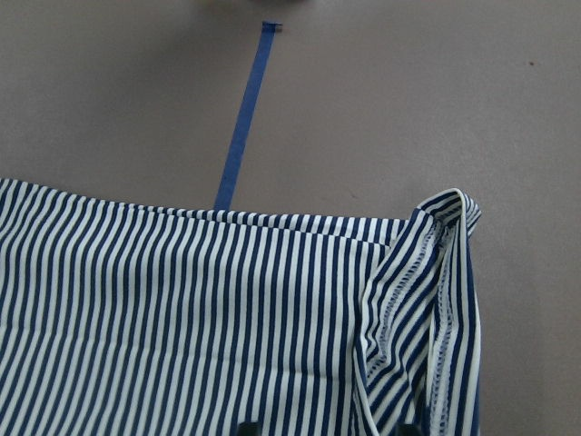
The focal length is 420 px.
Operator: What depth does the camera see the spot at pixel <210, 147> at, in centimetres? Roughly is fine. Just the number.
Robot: 27
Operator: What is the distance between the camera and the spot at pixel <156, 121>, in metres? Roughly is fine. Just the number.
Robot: 0.29
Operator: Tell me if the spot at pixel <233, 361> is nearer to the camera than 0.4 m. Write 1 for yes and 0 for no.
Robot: 1
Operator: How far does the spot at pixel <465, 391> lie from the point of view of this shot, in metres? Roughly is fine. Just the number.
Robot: 0.18
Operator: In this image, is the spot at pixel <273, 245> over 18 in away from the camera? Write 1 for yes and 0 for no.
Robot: 0
